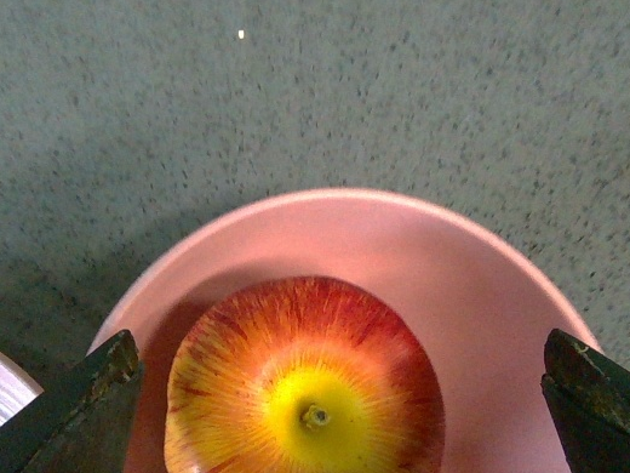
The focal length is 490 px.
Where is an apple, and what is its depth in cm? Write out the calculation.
Pixel: (307, 403)
Edge pixels: (169, 397), (441, 397)
Span in pixels = 441 - 169 = 272 px
True span ~ 6.3 cm
Depth = focal length * true span / span in pixels = 490 * 6.3 / 272 = 11.3 cm
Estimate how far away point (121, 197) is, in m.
0.202
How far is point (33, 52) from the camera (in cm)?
23.3
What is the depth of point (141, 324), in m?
0.122
